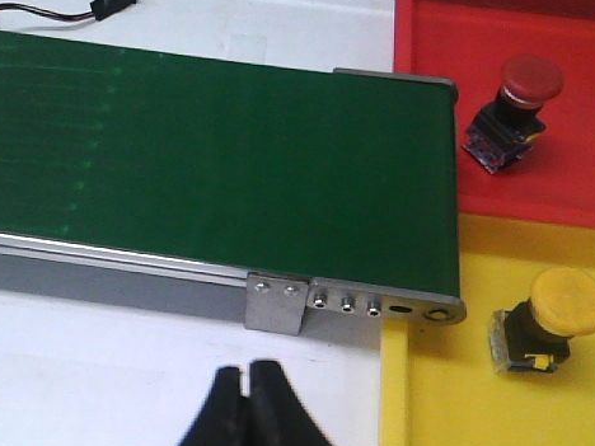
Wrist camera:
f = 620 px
> What's the red button at (533, 79)'s width? Use m.
about 0.035 m
> Please determine how far apart the red button at (533, 79) and the yellow button at (570, 301) are. Use m.
about 0.150 m
> Range to the red button at (533, 79)? Use m.
about 0.385 m
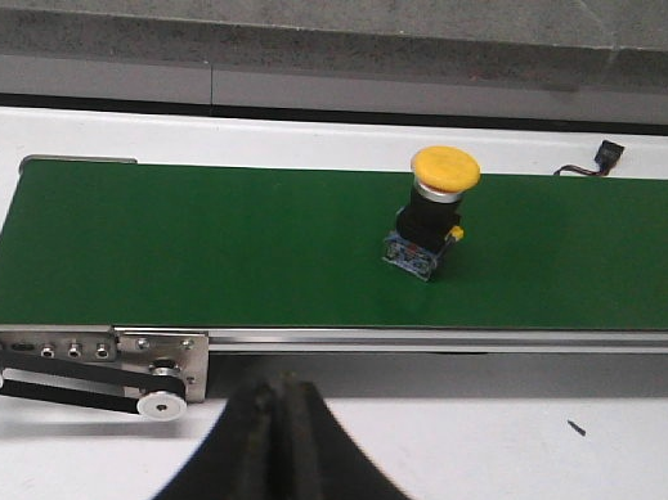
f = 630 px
> What's the yellow button at (444, 167)'s width? Use m.
about 0.038 m
> Range to the yellow button at (444, 167)? Use m.
about 0.363 m
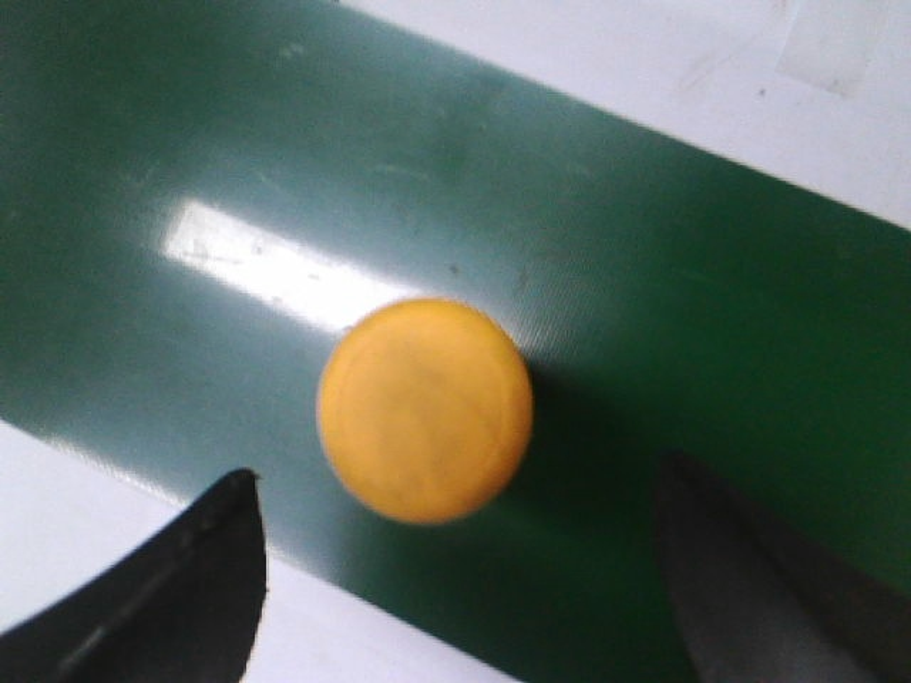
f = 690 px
> Range to the yellow button at (424, 387)? Use m.
about 0.120 m
